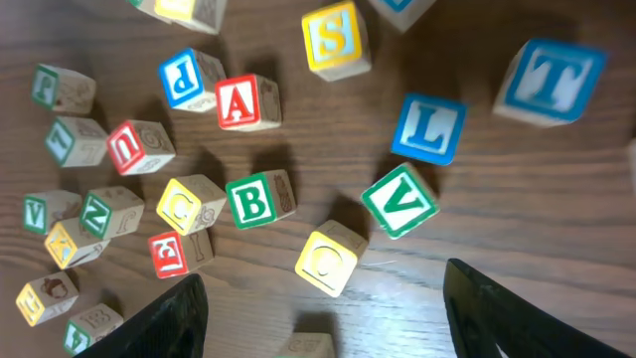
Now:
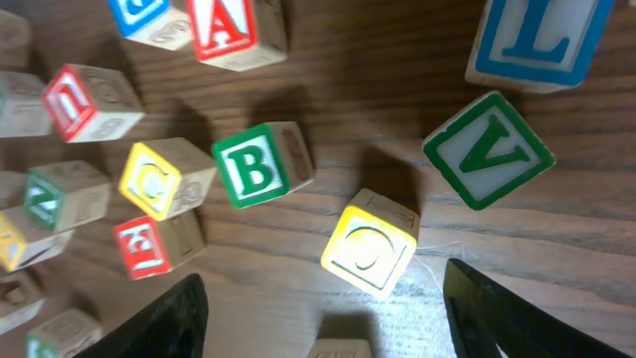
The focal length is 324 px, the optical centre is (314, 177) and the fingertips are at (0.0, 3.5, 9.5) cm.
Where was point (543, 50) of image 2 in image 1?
[429, 140]
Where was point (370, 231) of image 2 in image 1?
[327, 249]
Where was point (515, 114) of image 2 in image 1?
[416, 178]
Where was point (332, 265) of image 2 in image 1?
[302, 272]
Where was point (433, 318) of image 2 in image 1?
[376, 318]
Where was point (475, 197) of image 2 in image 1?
[392, 228]
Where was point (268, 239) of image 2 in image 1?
[261, 253]
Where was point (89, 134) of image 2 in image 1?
[136, 169]
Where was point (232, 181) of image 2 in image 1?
[237, 210]
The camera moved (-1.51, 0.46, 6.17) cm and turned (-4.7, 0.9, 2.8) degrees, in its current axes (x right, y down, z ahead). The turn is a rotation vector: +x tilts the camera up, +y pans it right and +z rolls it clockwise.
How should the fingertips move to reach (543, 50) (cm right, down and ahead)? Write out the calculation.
In image 1: (429, 140)
Lens distortion: small
Without the rotation = (429, 140) rotated by (4.7, -0.9, -2.8) degrees = (422, 108)
Disparity in x = 422 - 543 = -121 px
Pixels from centre = 422 - 314 = 108 px
Depth = (focal length * move right - pixels from centre * move ahead) / disparity = (324 * (-1.51) - 108 * 6.17) / (-121) = (-489.24 - 666.36) / (-121) = -1155.6 / (-121) = 9.6 cm
Right of the camera = (x - centre x) * depth / focal length = (543 - 314) * 9.6 / 324 = 6.8 cm
Down from the camera = (y - centre y) * depth / focal length = (50 - 177) * 9.6 / 324 = -3.8 cm
From the fingertips = (right, down, depth) - fingertips = (6.8, -3.8, 9.6) - (0.0, 3.5, 9.5) = (6.8, -7.3, 0.1) cm
Would the fingertips close on that exact spot? no
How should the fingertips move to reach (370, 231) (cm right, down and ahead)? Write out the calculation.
In image 1: (327, 249)
Lens distortion: small
Without the rotation = (327, 249) rotated by (4.7, -0.9, -2.8) degrees = (325, 221)
Disparity in x = 325 - 370 = -45 px
Pixels from centre = 325 - 314 = 11 px
Depth = (focal length * move right - pixels from centre * move ahead) / disparity = (324 * (-1.51) - 11 * 6.17) / (-45) = (-489.24 - 67.87) / (-45) = -557.11 / (-45) = 12.4 cm
Right of the camera = (x - centre x) * depth / focal length = (370 - 314) * 12.4 / 324 = 2.1 cm
Down from the camera = (y - centre y) * depth / focal length = (231 - 177) * 12.4 / 324 = 2.1 cm
From the fingertips = (right, down, depth) - fingertips = (2.1, 2.1, 12.4) - (0.0, 3.5, 9.5) = (2.1, -1.4, 2.9) cm
Would the fingertips close on that exact spot? no
